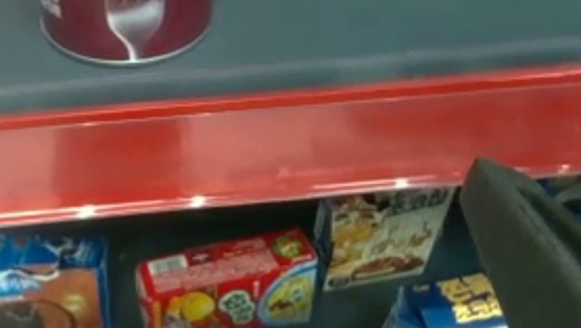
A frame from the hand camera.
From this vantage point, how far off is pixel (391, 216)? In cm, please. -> 57.8 centimeters.
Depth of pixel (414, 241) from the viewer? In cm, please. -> 60.8 centimeters.
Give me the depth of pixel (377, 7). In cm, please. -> 27.1 centimeters.
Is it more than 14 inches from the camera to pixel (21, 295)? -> Yes.
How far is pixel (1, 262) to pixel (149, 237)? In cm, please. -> 12.8 centimeters.
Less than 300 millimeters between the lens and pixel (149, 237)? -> No.
